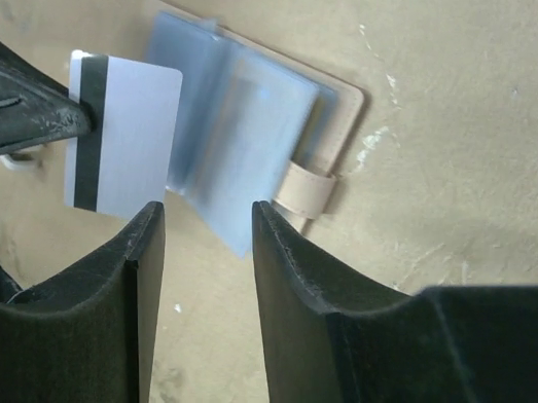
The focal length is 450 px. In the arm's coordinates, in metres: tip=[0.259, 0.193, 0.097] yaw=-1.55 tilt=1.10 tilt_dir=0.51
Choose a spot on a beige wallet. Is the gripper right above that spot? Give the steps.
Beige wallet: at (305, 192)
Spot straight below the gripper: (317, 197)
Error right in the image ≈ -0.005 m
Error up in the image ≈ 0.002 m
Image right, in the arm's axes = (cos(yaw), sin(yaw)) = (cos(-1.55), sin(-1.55)) = (0.021, -1.000)
Image up, in the arm's axes = (-sin(yaw), cos(yaw)) = (1.000, 0.021)
Move = error right · image right + error up · image up = -0.005 · (0.021, -1.000) + 0.002 · (1.000, 0.021) = (0.002, 0.005) m
Goal = tip + move = (0.259, 0.193) + (0.002, 0.005) = (0.261, 0.198) m
Length of the move = √(0.002² + 0.005²) = 0.005 m
Lined up (within 0.02 m)? 0.005 < 0.02, so yes
